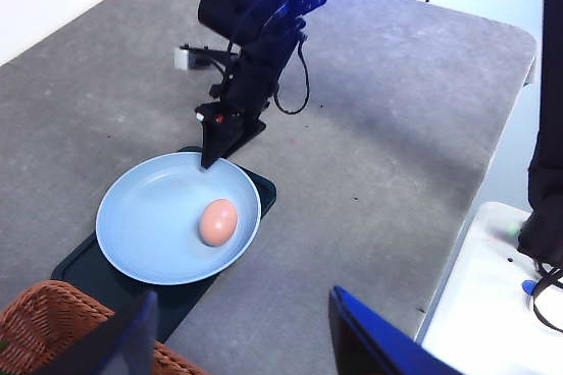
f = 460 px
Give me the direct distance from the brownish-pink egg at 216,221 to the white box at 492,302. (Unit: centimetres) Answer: Approximately 32.2 cm.
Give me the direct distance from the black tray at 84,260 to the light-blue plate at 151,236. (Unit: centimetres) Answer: Approximately 8.4 cm.
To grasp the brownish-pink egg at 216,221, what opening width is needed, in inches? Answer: Maybe 1.7 in.
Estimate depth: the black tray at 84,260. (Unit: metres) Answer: Depth: 0.564 m.
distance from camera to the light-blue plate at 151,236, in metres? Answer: Maybe 0.580 m.
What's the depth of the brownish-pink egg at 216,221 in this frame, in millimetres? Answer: About 554 mm.
